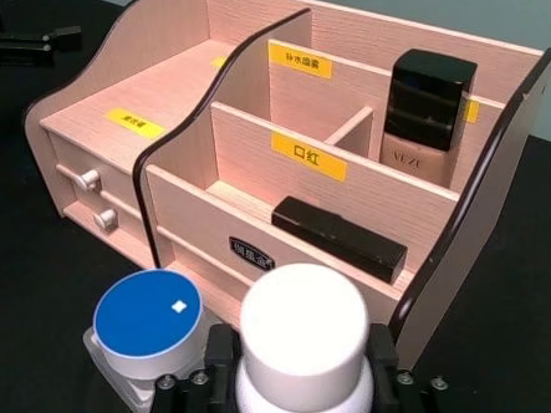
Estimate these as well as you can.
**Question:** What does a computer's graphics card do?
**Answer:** It processes images and video so they can be shown on a screen.

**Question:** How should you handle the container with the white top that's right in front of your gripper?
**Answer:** Grip it gently around its sides and keep it upright so it doesn't tip or spill.

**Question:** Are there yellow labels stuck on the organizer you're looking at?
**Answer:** Yes, several yellow labels are stuck on it.

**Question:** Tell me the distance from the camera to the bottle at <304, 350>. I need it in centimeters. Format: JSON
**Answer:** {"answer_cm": 12.4}

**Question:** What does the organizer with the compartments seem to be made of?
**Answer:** Light wood or wood-look board

